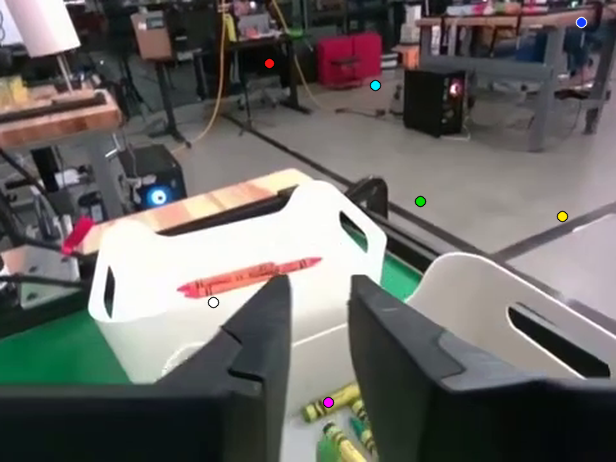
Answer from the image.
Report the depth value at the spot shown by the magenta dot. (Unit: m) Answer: 0.26 metres
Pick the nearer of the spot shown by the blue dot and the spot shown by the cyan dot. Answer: the spot shown by the blue dot
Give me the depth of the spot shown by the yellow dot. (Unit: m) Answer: 2.16 metres
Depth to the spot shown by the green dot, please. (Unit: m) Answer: 2.41 metres
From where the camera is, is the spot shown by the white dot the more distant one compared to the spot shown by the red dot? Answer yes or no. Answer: no
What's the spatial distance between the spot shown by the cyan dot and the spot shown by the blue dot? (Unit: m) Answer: 2.73 metres
